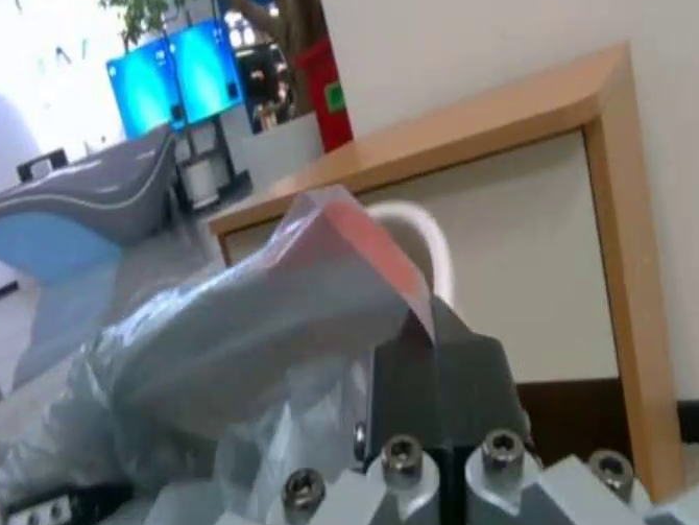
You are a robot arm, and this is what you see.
### How much distance separates the camera from point (574, 255)? (Unit: metres)
~0.384 m

### Depth estimate for point (322, 98), please. (Unit: metres)
~1.042 m

### Depth reading at point (621, 310)? (Unit: metres)
~0.374 m

### Point (346, 8) — depth? (Unit: metres)
~0.807 m

### So how far is point (574, 255) from point (435, 149)? (Unit: metres)
~0.124 m

